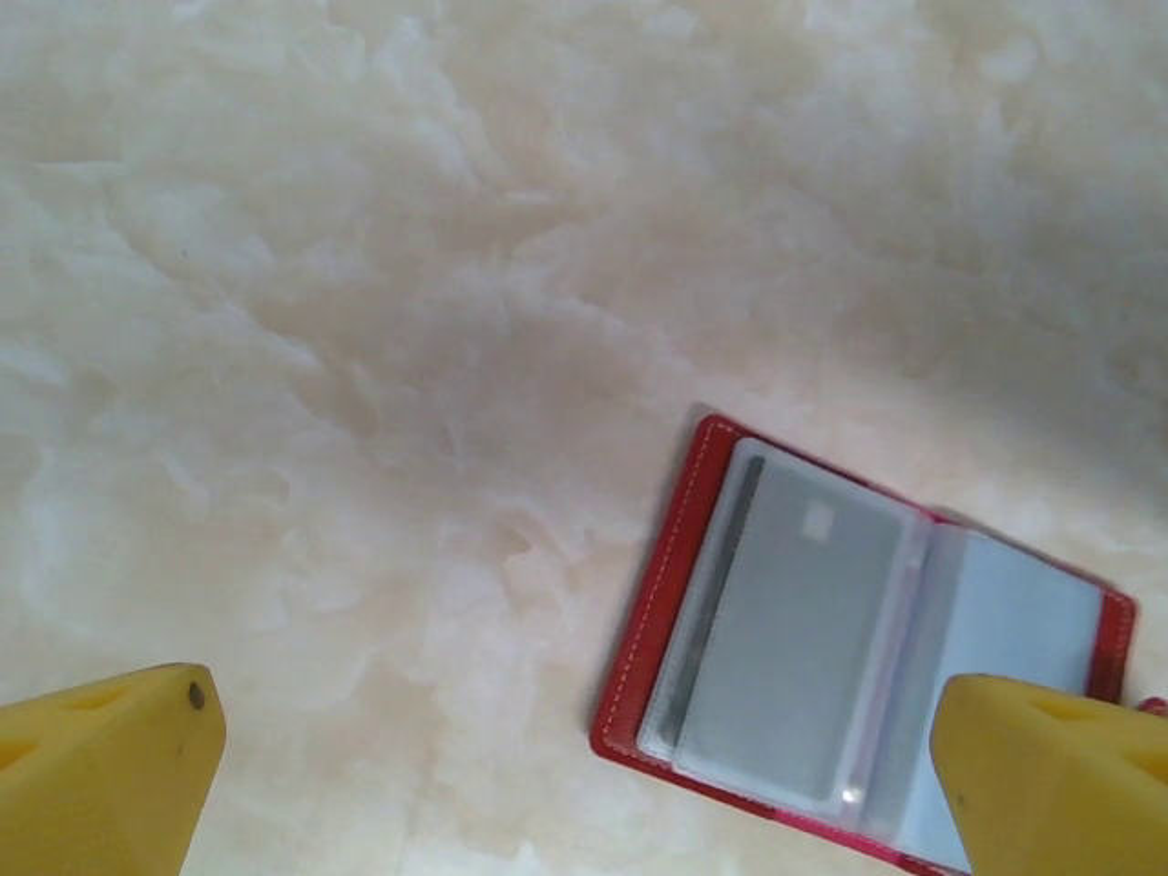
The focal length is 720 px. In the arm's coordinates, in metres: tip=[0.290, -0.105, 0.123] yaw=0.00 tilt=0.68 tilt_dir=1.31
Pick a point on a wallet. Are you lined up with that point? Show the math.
Wallet: at (809, 610)
Going straight down, the gripper lands at: (493, 643)
Error right in the image ~ 0.091 m
Error up in the image ~ 0.009 m
Image right, in the arm's axes = (cos(yaw), sin(yaw)) = (cos(0.00), sin(0.00)) = (1.000, 0.000)
Image up, in the arm's axes = (-sin(yaw), cos(yaw)) = (0.000, 1.000)
Move = error right * image right + error up * image up = 0.091 * (1.000, 0.000) + 0.009 * (0.000, 1.000) = (0.091, 0.009) m
New position = tip + move = (0.290, -0.105) + (0.091, 0.009) = (0.381, -0.096) m
Length of the move = sqrt(0.091**2 + 0.009**2) = 0.091 m
Lined up (within 0.02 m)? 0.091 >= 0.02, so no
